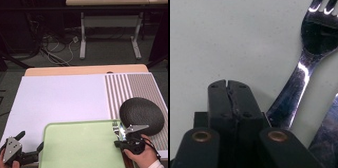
Input: At what distance from the camera does the steel fork located at <326, 27> appear? I need it in cm.
Output: 12.0 cm
Input: Report the depth value at pixel <241, 162>. I need it in cm.
Output: 7.7 cm
Input: 21 cm: is pixel <187, 101> farther than that from the camera?
Output: no
Input: camera to pixel <194, 35> distance pls
I need it in cm.
Output: 13.1 cm
